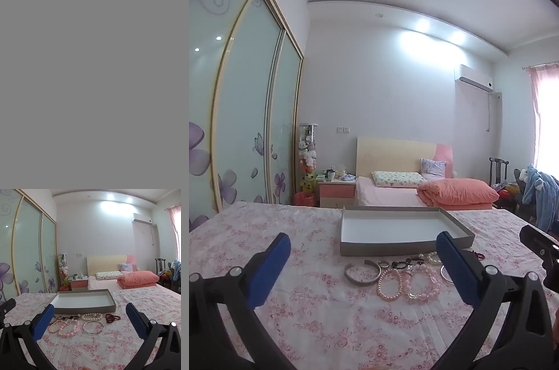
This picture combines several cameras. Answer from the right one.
| range to the surface at (481, 135) | 266 cm |
| nearer the camera, the pink floral cloth near (308, 313) or the nightstand near (336, 191) | the pink floral cloth |
| depth of the silver cuff near (359, 282) | 26 cm |
| more remote of the orange duvet near (459, 193) and the surface at (366, 157) | the surface at (366, 157) |
| lens-to-surface at (251, 166) distance | 117 cm |
| the surface at (376, 137) distance from lens | 242 cm |
